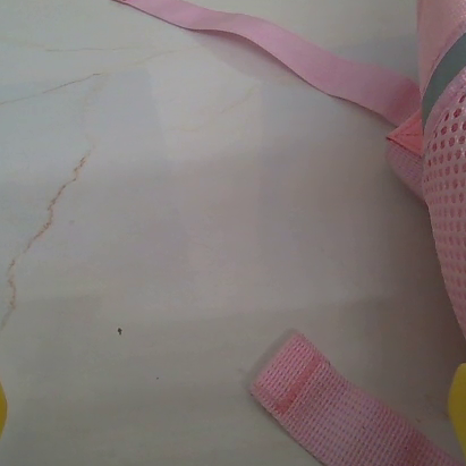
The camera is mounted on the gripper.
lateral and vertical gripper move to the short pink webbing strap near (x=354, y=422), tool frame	right: 40 mm / down: 43 mm
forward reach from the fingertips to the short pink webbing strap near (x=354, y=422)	28 mm
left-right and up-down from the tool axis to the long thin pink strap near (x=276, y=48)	right: 31 mm / up: 51 mm
